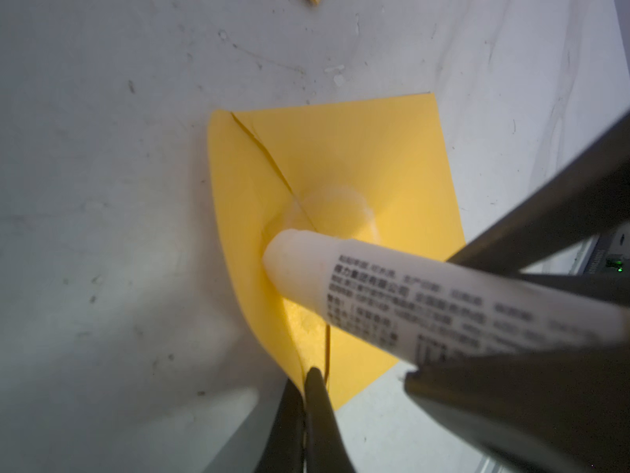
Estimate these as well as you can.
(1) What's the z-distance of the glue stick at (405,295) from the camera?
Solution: 6.1 cm, roughly.
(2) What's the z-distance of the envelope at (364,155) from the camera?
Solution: 11.5 cm, roughly.
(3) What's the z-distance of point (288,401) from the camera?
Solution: 7.7 cm, roughly.
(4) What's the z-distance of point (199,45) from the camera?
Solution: 8.3 cm, roughly.
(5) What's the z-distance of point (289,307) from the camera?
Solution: 9.7 cm, roughly.
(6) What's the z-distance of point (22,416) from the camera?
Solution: 6.2 cm, roughly.
